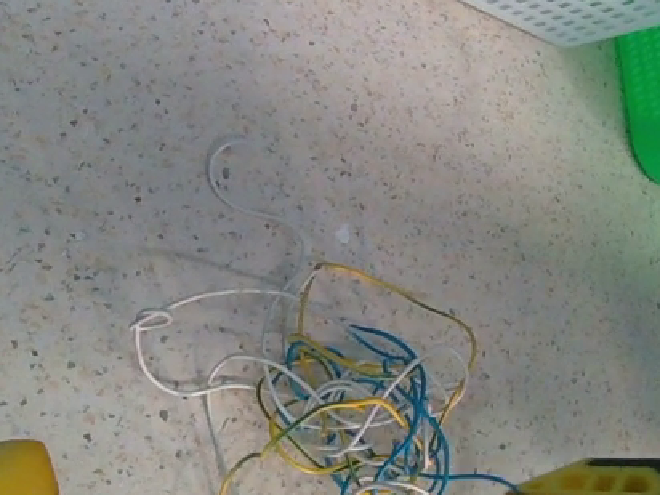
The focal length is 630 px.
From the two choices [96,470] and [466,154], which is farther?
[466,154]

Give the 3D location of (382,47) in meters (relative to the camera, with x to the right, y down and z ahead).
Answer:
(0.029, -0.111, 0.346)

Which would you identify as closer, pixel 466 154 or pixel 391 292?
pixel 391 292

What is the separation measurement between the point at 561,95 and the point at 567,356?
0.18 meters

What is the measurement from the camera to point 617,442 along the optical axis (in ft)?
1.20

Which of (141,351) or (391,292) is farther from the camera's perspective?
(391,292)

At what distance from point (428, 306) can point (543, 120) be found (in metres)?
0.17

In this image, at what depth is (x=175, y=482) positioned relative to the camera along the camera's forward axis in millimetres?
234

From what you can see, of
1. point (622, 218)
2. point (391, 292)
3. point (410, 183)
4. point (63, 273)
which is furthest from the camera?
point (622, 218)

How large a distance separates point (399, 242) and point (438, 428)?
3.66 inches

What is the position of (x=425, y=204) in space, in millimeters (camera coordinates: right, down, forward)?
(51, -23, 333)

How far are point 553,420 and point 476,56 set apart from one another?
22.2cm

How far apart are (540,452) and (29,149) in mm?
286

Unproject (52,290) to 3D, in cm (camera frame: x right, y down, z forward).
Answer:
(-10.1, 1.6, 23.0)

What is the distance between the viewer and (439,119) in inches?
13.97

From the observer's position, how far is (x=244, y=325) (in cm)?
26.4

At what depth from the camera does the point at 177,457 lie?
0.777ft

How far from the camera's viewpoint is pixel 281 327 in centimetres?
27.2

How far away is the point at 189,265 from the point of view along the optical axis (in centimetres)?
25.9

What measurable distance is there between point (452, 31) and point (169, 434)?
0.28 metres

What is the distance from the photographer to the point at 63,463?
218 mm

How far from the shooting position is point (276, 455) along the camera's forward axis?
25.7 cm

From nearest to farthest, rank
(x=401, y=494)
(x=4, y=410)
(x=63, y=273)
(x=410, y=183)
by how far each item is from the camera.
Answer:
(x=4, y=410)
(x=63, y=273)
(x=401, y=494)
(x=410, y=183)
